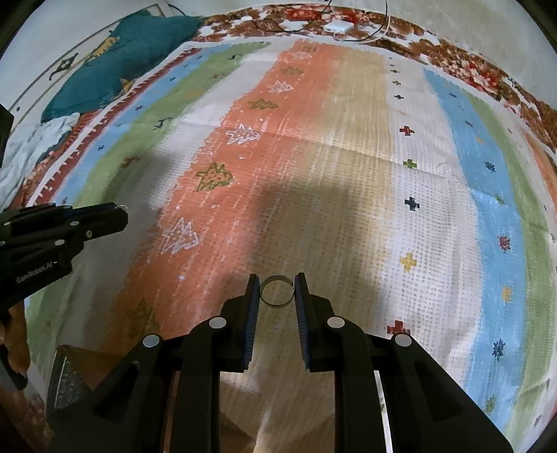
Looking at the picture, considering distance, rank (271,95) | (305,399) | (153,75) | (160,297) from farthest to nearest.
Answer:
(153,75)
(271,95)
(160,297)
(305,399)

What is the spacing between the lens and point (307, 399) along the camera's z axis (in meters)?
0.114

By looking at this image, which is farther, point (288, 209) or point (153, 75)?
point (153, 75)

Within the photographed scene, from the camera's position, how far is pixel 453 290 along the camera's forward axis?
5.35 inches

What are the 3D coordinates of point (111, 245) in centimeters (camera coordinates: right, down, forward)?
(-17.3, 1.9, 17.9)

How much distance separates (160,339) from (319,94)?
331mm

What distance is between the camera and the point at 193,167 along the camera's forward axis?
21.9cm

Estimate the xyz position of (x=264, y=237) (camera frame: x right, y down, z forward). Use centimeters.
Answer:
(-1.2, 0.9, 17.6)

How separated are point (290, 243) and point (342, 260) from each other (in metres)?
0.043

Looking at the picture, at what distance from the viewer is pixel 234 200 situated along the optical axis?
0.194 m

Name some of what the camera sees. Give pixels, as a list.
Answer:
- plain silver ring [276,291]
- teal blanket [120,56]

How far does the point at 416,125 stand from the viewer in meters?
0.235

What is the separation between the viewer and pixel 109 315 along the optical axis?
5.75 inches

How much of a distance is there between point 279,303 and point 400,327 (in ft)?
0.305

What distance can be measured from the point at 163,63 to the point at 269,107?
508mm

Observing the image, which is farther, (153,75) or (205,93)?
(153,75)

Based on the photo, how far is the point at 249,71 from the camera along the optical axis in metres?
0.329

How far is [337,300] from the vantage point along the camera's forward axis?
14.7 cm
